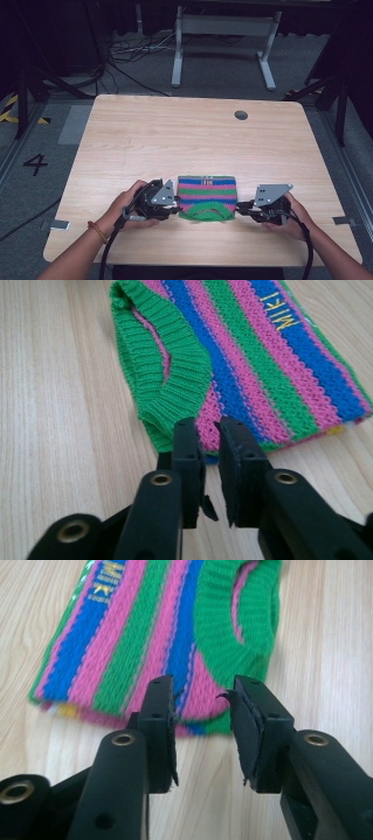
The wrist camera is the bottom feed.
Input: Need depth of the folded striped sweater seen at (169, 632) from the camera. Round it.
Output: 7 in
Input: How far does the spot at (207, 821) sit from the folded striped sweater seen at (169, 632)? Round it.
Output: 4 in
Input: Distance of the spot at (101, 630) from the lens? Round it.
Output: 7 in
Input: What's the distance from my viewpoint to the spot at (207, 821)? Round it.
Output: 5 in
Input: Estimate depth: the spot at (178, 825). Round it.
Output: 5 in
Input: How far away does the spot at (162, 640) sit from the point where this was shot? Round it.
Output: 7 in
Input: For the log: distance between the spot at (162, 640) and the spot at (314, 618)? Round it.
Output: 4 in
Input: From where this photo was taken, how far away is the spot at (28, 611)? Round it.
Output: 8 in
